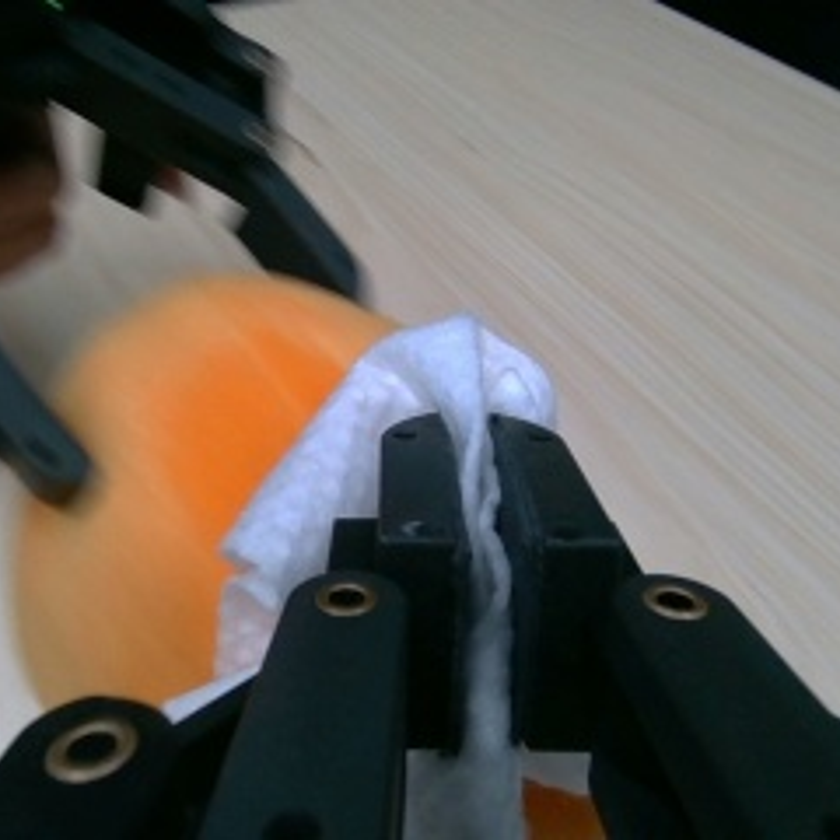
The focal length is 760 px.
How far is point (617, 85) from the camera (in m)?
0.467
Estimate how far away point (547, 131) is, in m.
0.424
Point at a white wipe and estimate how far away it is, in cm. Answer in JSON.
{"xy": [442, 369], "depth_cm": 11.5}
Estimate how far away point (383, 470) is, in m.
0.086
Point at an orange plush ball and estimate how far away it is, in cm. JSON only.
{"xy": [194, 390], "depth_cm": 12.1}
